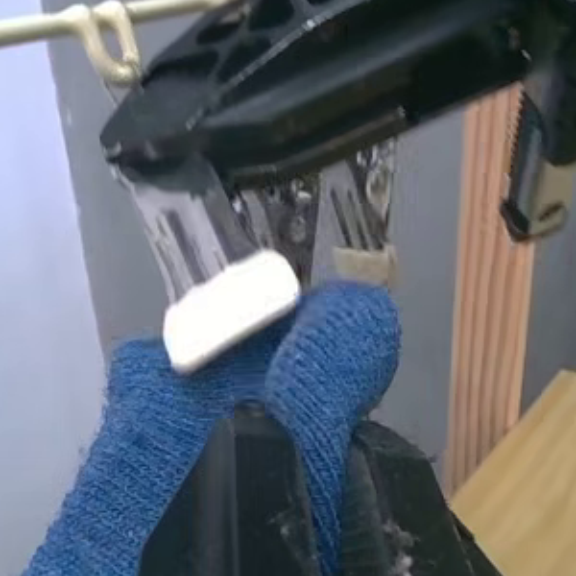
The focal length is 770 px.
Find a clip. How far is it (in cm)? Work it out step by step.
Pixel: (231, 304)
Edges: (191, 160), (239, 340)
Apparent size = sqrt((239 - 191)^2 + (340 - 160)^2) = 186 px
Physical size: about 2.9 cm
Depth = focal length * physical size / apparent size = 770 * 2.9 / 186 = 12.0 cm
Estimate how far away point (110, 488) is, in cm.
11.5
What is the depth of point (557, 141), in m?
0.124
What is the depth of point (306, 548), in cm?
6.9
